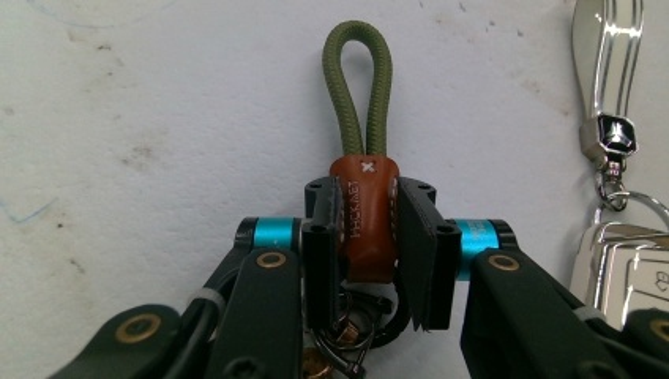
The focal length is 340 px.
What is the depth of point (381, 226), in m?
0.086
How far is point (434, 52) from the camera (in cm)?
15.4
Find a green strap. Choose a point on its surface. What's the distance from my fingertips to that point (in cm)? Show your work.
Where the fingertips would meet: at (363, 212), depth: about 11.4 cm
Green strap: at (352, 30), depth: about 12.7 cm
Ahead = object depth - fingertip depth = 12.7 - 11.4 = 1.3 cm
Right of the fingertips: about -0.3 cm
Down from the fingertips: about -6.7 cm
Straight-line distance = sqrt(ahead^2 + right^2 + down^2) = sqrt(1.3^2 + (-0.3)^2 + (-6.7)^2) = 6.8 cm
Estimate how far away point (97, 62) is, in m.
0.137
